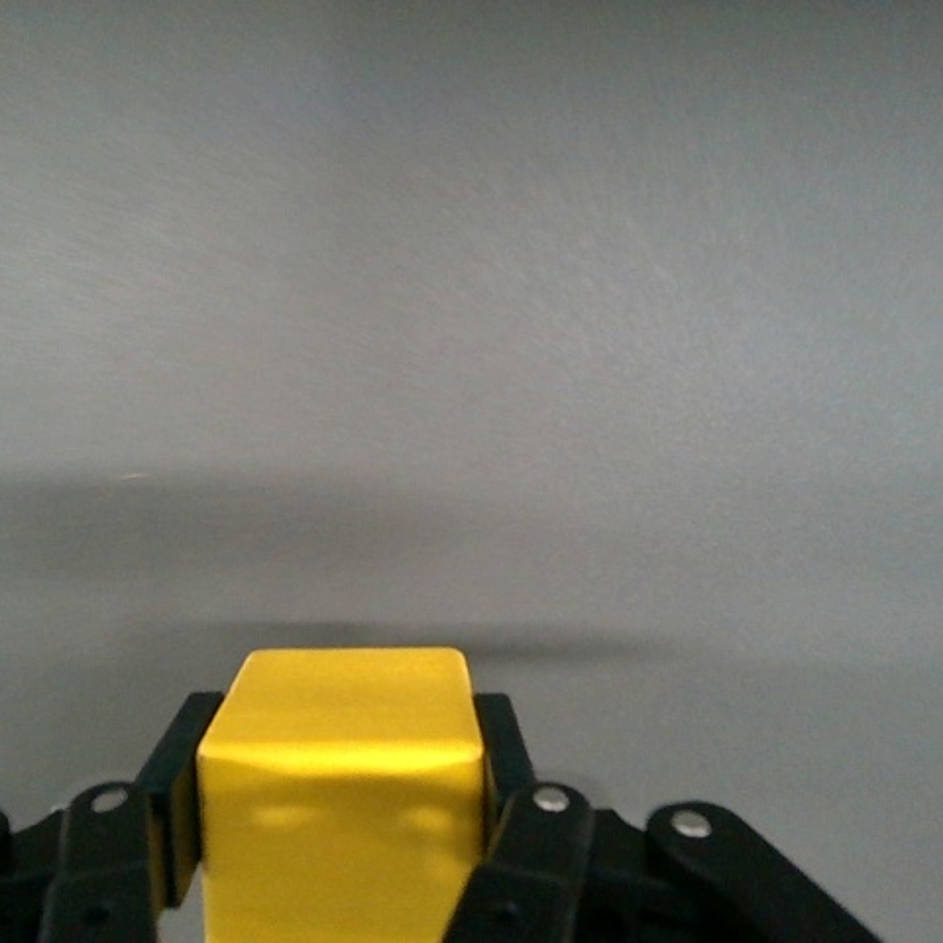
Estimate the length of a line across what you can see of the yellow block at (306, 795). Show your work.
Actual span ≈ 4.7 cm
Edges: (201, 795), (482, 795)
Apparent span = 482 - 201 = 281 px
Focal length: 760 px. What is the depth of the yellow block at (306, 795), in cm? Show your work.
Distance from the camera = focal length * actual span / apparent span = 760 * 4.7 / 281 = 12.7 cm
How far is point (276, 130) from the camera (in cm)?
20.6
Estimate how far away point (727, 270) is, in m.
0.209
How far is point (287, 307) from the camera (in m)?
0.213
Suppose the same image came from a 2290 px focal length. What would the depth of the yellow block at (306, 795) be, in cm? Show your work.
Distance from the camera = focal length * actual span / apparent span = 2290 * 4.7 / 281 = 38.3 cm
